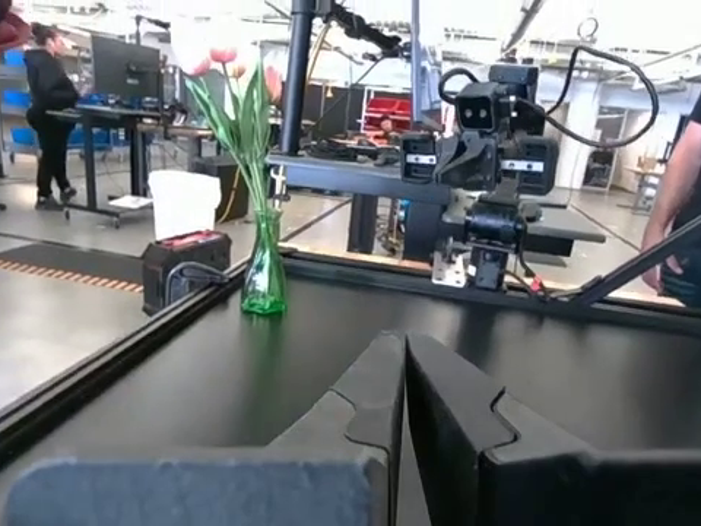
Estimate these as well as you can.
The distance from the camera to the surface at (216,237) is 101 inches.
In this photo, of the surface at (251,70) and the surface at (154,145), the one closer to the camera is the surface at (251,70).
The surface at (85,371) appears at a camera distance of 16 inches.
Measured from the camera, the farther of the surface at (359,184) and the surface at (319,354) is the surface at (359,184).
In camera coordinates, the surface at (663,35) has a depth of 185 inches.
